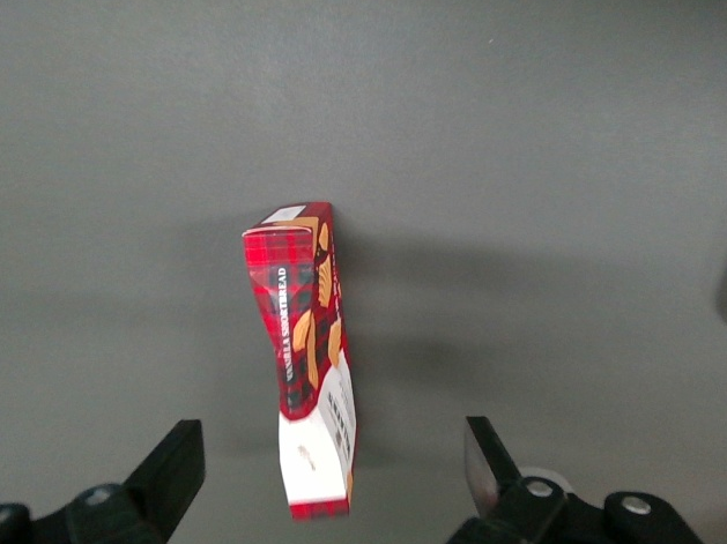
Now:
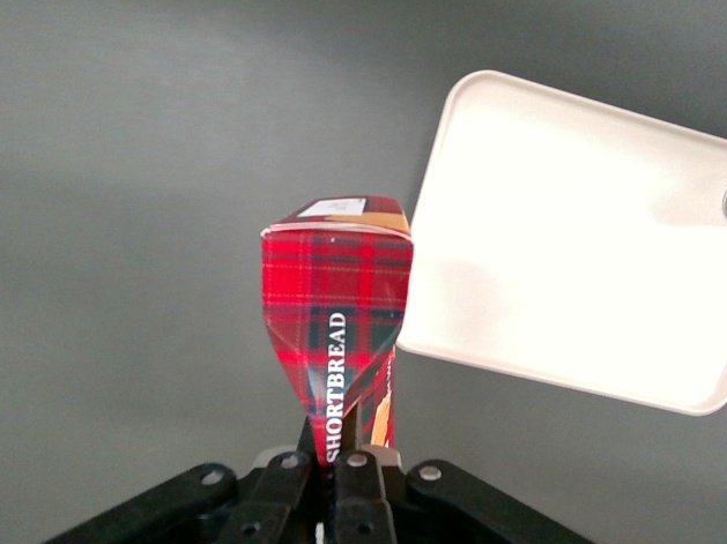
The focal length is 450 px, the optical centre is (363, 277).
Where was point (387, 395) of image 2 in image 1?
moved
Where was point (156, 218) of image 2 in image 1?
[476, 205]
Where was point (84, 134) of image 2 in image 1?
[400, 114]
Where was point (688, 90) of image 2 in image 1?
out of view
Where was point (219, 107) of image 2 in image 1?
[558, 65]
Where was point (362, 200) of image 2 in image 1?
moved
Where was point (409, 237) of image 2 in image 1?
moved
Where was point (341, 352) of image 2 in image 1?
moved
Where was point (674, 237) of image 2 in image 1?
out of view
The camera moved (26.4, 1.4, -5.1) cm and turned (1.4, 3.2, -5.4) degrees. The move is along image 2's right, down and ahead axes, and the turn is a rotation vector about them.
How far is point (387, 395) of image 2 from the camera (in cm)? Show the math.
In image 1: it moved, so can't triangulate
Depth ≈ 16.9 cm
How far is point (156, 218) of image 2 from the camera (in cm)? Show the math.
In image 1: (476, 205)
Lens distortion: small
With the camera's turn undone = (476, 205) rotated by (-1.4, -3.2, 5.4) degrees = (455, 227)
Shift in x = 455 - 156 = 299 px
Pixels from centre = 455 - 363 = 92 px
Depth = (focal length × move right - pixels from centre × move ahead) / shift = (450 × 26.4 - 92 × (-5.1)) / 299 = (11880 - (-469.2)) / 299 = 12349.2 / 299 = 41.3 cm
